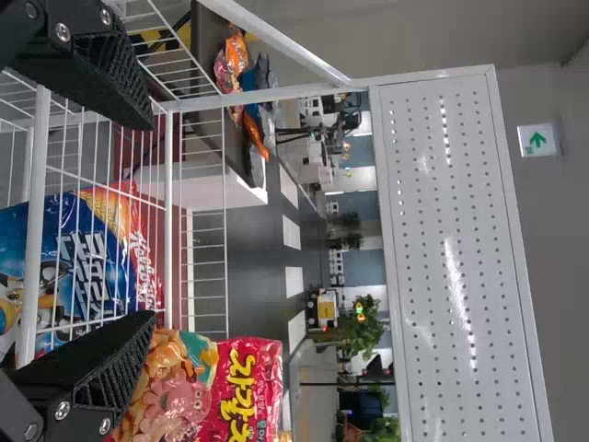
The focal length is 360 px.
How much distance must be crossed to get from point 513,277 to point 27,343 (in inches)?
22.51

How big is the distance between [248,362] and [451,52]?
7.112 ft

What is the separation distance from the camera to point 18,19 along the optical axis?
9.1 cm

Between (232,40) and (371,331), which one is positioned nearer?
(232,40)

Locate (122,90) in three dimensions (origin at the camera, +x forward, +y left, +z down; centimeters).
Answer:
(13.3, 6.5, -4.7)

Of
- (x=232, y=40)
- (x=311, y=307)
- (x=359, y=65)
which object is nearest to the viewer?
(x=232, y=40)

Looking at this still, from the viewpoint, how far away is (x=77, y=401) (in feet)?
0.346

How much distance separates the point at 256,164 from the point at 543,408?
1.513 m

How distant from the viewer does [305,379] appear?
6.034m

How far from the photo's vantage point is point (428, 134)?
0.547m

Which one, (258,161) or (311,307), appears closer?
(258,161)

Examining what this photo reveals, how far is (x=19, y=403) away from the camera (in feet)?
0.277

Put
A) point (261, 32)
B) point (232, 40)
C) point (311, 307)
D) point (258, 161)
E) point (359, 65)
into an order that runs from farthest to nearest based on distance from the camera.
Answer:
point (311, 307) > point (359, 65) > point (258, 161) > point (232, 40) > point (261, 32)

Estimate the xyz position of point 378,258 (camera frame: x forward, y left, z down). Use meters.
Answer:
(8.679, -1.912, 0.944)

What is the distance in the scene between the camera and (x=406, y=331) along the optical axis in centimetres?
50.4

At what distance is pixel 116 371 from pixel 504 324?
0.509 m

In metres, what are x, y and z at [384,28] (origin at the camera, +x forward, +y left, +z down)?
(1.911, -0.454, -1.015)

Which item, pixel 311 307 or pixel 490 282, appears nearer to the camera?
pixel 490 282

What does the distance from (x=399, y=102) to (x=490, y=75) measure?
0.140m

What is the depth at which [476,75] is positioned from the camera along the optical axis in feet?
1.803

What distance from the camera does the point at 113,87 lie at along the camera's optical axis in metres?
0.127

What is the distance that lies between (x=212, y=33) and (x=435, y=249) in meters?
1.276

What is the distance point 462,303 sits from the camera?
501mm
